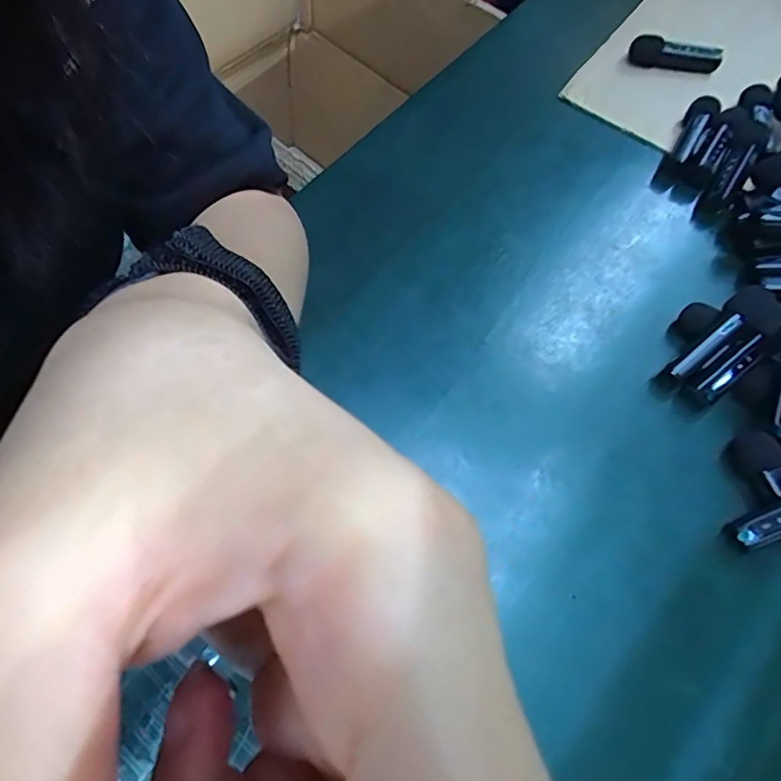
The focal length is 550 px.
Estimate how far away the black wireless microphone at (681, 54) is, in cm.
41.8
